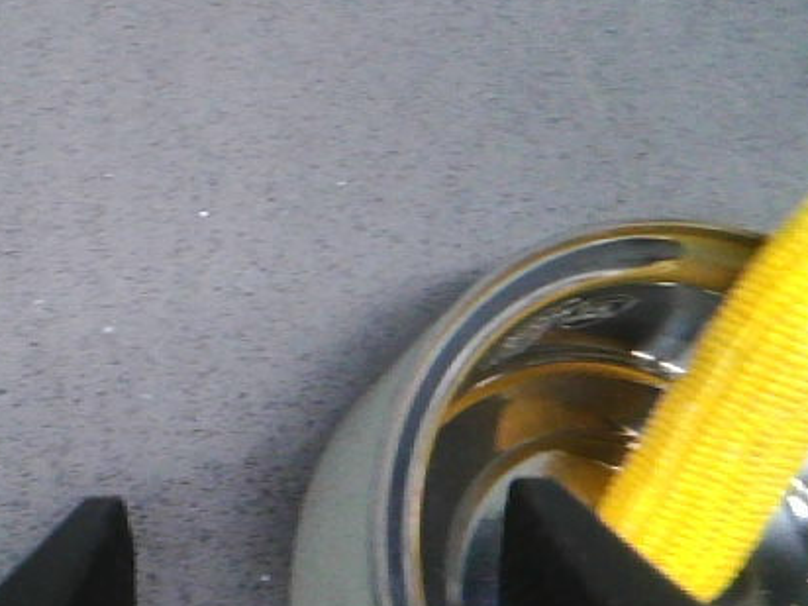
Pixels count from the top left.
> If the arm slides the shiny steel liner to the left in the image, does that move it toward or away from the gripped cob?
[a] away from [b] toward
a
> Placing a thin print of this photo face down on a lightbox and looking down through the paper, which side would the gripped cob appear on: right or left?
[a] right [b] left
b
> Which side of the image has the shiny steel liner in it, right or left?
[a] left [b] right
b
